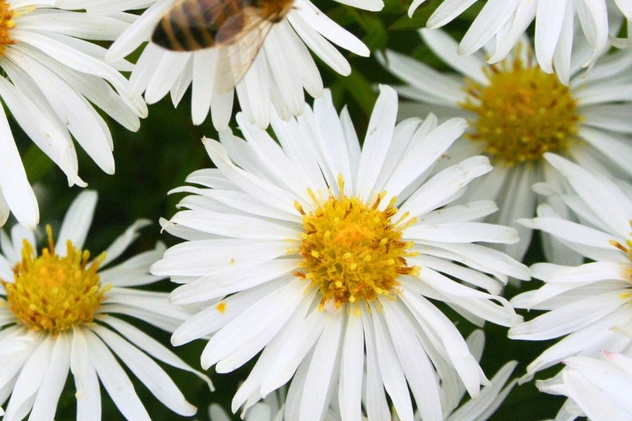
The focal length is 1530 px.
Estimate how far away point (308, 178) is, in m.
0.134
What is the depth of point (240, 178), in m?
0.129
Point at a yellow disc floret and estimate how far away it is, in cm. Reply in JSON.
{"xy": [353, 249], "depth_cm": 12.9}
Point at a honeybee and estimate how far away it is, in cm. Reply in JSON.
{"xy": [235, 11], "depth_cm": 12.0}
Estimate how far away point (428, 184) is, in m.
0.132
